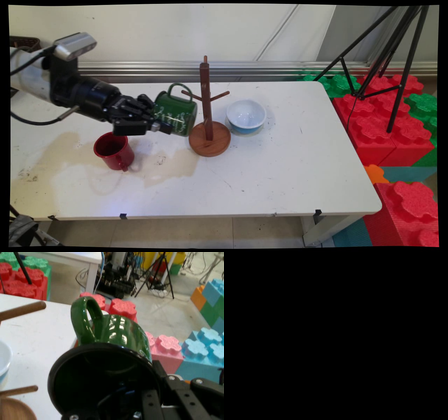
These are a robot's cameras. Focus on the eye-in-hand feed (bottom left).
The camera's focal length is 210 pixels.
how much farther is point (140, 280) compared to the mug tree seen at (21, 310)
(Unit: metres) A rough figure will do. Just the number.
2.6
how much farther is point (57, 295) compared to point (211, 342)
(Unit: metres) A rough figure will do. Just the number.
0.7
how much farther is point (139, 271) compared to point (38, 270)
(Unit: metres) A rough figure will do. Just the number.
1.9
